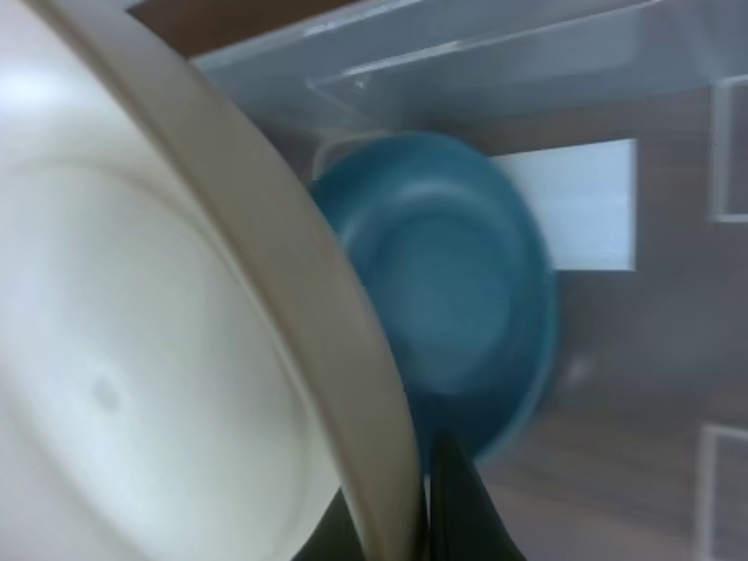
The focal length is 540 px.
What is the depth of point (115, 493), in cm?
15.0
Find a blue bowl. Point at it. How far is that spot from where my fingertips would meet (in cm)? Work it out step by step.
Where the fingertips would meet: pixel (397, 461), depth ≈ 9.5 cm
Blue bowl: pixel (424, 209), depth ≈ 34.9 cm
Ahead = object depth − fingertip depth = 34.9 − 9.5 = 25.4 cm
Right of the fingertips ≈ 1.7 cm
Down from the fingertips ≈ -7.0 cm
Straight-line distance = √(ahead² + right² + down²) = √(25.4² + 1.7² + (-7.0)²) = 26.4 cm
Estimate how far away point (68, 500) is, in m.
0.155
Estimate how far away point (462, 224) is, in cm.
33.6
